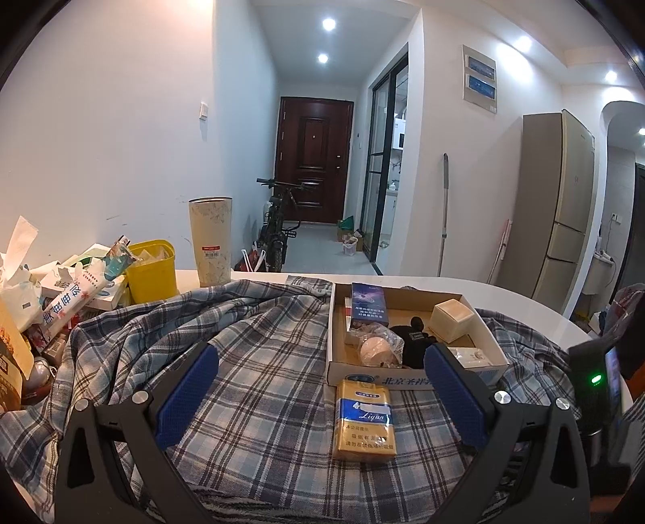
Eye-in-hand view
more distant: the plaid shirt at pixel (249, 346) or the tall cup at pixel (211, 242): tall cup
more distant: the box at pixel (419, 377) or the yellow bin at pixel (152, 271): yellow bin
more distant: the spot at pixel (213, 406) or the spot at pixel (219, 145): spot at pixel (219, 145)
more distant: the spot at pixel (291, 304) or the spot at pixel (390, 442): spot at pixel (291, 304)
